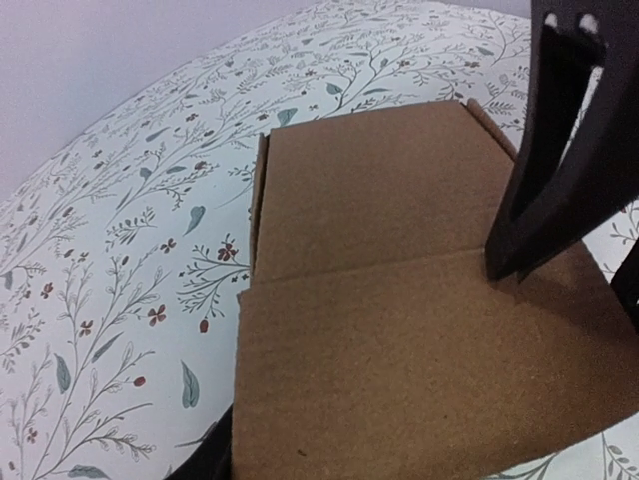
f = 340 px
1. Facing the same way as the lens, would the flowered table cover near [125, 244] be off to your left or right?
Left.
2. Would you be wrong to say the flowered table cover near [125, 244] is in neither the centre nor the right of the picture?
No.
